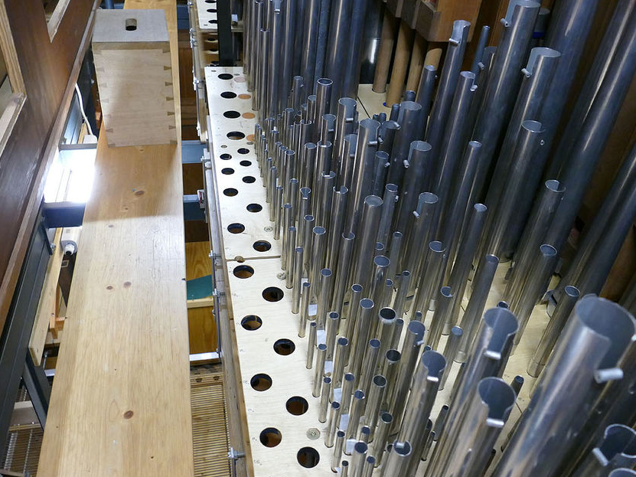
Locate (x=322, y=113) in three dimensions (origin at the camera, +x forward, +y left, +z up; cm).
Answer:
(134, -1, 31)

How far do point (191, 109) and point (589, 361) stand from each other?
5060mm

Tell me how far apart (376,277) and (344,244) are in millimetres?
145

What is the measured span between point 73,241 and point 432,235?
2757 millimetres

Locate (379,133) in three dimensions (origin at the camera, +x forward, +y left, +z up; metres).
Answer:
(1.16, -0.13, 0.23)

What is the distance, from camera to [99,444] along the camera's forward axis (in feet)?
4.84

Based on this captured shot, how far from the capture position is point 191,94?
16.5ft

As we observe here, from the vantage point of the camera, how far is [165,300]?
6.07 feet

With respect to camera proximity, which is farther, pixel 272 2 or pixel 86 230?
pixel 86 230

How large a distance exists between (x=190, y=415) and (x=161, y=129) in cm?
140

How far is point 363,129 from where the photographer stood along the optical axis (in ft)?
3.44

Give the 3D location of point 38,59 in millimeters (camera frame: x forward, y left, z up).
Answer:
(2254, 1175, 754)

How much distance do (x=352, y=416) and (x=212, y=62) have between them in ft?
6.92

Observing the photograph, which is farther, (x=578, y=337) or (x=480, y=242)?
(x=480, y=242)

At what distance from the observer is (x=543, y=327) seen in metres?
1.26

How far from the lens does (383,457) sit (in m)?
1.02

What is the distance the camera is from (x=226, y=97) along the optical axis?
2.28m

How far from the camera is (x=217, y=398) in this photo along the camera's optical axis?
3.27 meters

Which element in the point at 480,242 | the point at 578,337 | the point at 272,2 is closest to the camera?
the point at 578,337

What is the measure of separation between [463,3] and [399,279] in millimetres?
693

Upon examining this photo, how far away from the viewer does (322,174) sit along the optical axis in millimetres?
1279

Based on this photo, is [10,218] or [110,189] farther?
[110,189]

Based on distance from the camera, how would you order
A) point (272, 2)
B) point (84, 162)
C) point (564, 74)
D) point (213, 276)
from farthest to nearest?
point (84, 162)
point (213, 276)
point (272, 2)
point (564, 74)
